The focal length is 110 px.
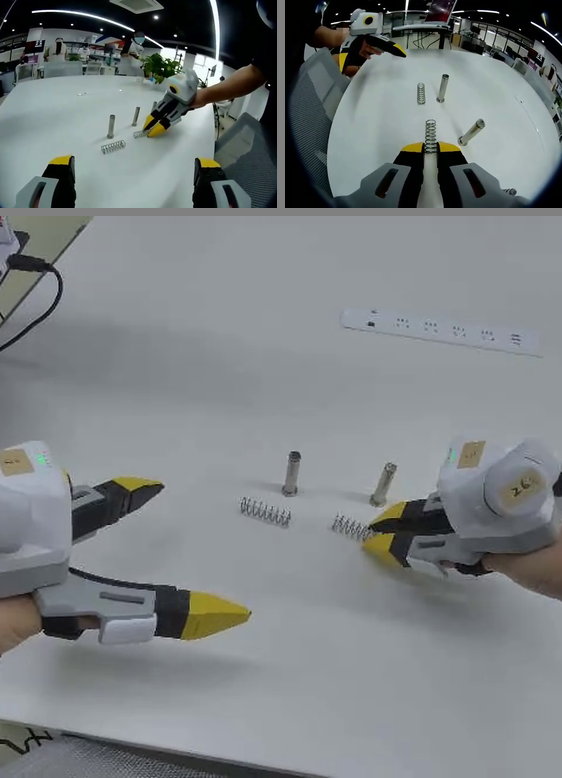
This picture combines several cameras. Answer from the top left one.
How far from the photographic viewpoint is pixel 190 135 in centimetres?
31.1

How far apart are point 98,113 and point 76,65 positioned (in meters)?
0.957

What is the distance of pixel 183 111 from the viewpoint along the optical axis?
0.827 ft

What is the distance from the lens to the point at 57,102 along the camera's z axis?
331 millimetres

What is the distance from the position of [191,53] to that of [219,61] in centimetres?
148.0

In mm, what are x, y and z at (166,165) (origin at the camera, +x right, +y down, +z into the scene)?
(59, 124, 184)

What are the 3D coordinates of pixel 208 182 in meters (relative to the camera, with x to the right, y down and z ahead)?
(0.055, 0.060, 0.051)

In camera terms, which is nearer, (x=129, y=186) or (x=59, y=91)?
(x=129, y=186)

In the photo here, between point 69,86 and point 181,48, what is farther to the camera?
point 181,48

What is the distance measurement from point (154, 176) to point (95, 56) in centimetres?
521.0

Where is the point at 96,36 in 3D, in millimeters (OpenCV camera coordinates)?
(-1986, -3274, 4019)

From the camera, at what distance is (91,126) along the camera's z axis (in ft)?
0.837

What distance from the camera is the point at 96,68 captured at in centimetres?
265.3

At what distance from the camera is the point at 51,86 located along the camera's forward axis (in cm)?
48.8

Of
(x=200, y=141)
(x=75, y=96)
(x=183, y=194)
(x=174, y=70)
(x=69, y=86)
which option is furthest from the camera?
(x=174, y=70)

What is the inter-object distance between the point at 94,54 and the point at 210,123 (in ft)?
16.860

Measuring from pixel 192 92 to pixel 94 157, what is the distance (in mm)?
260

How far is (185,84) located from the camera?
22.3cm

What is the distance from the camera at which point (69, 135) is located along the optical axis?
0.200 meters

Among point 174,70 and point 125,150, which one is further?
point 174,70

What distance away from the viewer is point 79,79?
0.772 metres

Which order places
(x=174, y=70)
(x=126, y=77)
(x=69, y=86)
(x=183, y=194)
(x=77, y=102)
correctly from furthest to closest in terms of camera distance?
(x=126, y=77)
(x=174, y=70)
(x=69, y=86)
(x=77, y=102)
(x=183, y=194)

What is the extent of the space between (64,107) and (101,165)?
0.271 metres
